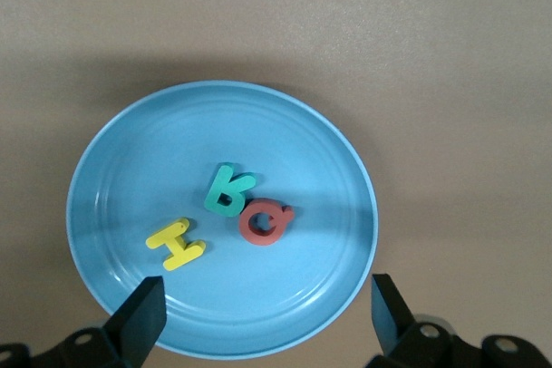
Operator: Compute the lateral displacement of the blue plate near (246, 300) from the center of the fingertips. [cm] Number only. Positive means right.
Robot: -2.2
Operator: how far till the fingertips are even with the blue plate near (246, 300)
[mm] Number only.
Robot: 89
